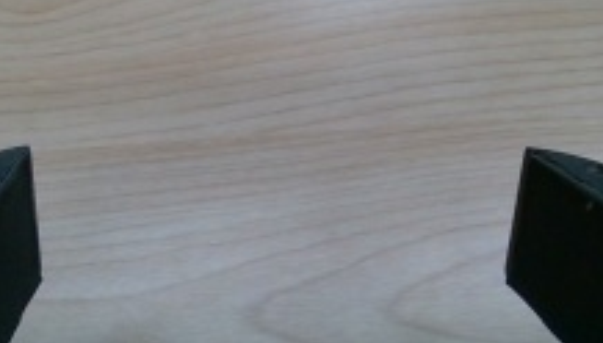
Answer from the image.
How far does the camera sit from the spot at column 9, row 15? Use inches. Tell me briefly.
Answer:
I'd say 6.4 inches.
Please compute the straight-line distance between the spot at column 441, row 106 and the spot at column 463, row 228. Use inches. Tell me briefly.
Answer:
About 1.3 inches.
What's the camera's distance to the spot at column 463, row 228? Use inches. Tell me briefly.
Answer:
Roughly 5.5 inches from the viewpoint.
If I'm looking through this camera, how far away is the spot at column 568, row 70? Use inches. Tell me briefly.
Answer:
6.4 inches from the camera.
how far apart the spot at column 9, row 15 and the spot at column 388, row 156
Use inches. Tell me briefly.
Answer:
Somewhere around 4.5 inches.
Depth to the spot at column 441, row 106, please. Use inches. Tell me briefly.
Answer:
6.1 inches, roughly.
If I'm looking through this camera, how far away is the spot at column 388, row 156? Use inches. Tell me briefly.
Answer:
5.8 inches or so.
In this picture, how far from the camera is the spot at column 460, row 167? Use inches. Tell me briefly.
Answer:
5.8 inches from the camera.
